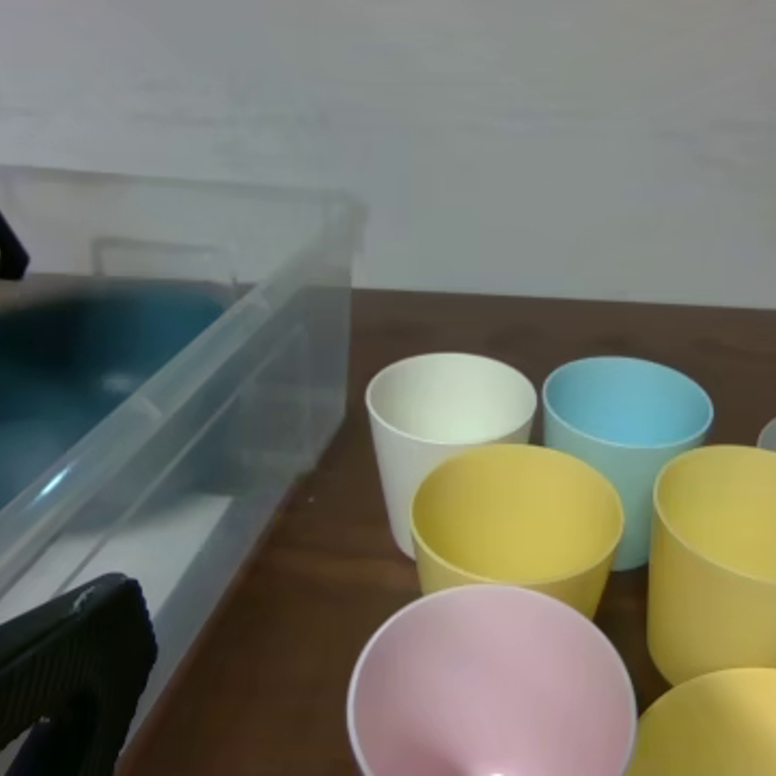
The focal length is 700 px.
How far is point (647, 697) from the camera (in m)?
0.28
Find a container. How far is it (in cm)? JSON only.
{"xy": [214, 229], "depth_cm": 41.2}
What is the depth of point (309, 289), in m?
0.32
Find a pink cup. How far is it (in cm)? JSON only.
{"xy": [492, 690], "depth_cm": 23.0}
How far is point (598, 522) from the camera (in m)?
0.26
